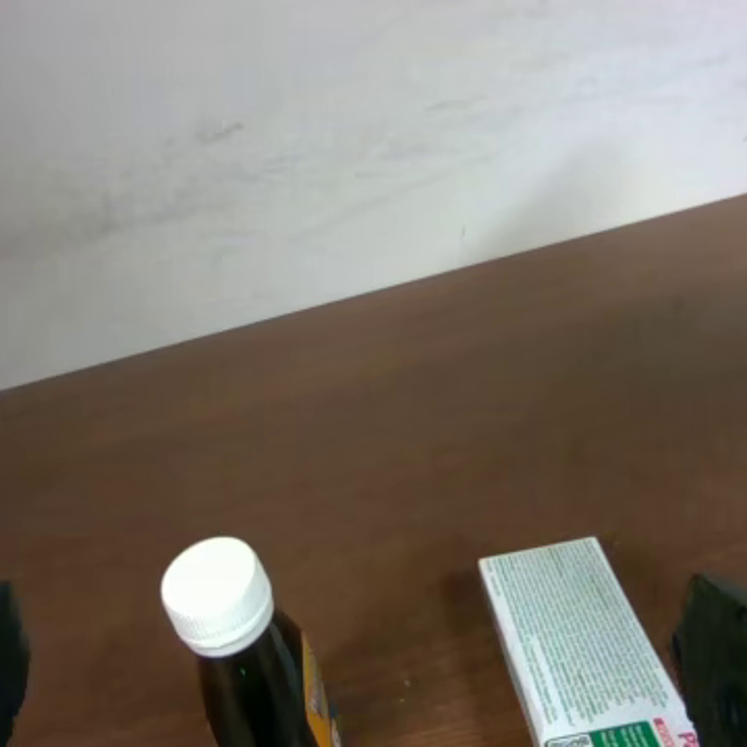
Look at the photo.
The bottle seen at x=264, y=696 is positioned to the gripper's left.
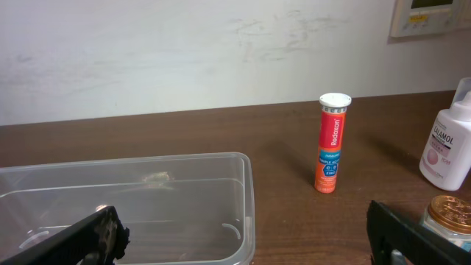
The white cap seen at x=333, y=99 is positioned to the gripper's right.
